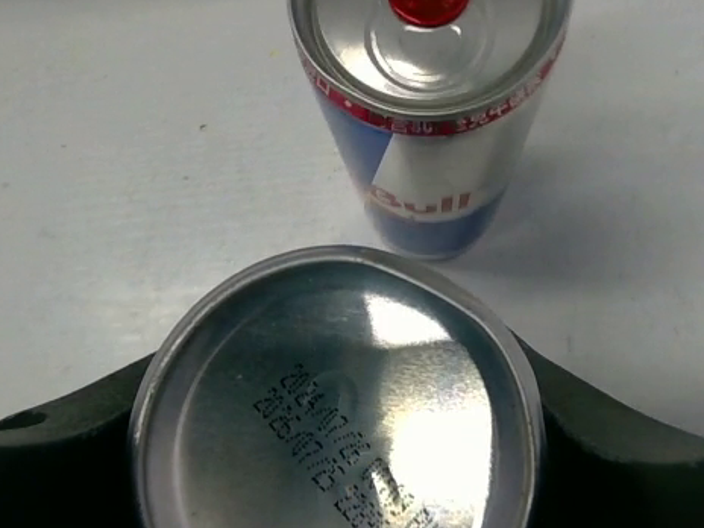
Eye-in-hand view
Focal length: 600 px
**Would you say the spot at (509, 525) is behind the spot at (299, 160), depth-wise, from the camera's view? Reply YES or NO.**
NO

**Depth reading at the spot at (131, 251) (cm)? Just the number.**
24.5

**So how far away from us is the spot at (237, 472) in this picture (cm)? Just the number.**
8.4

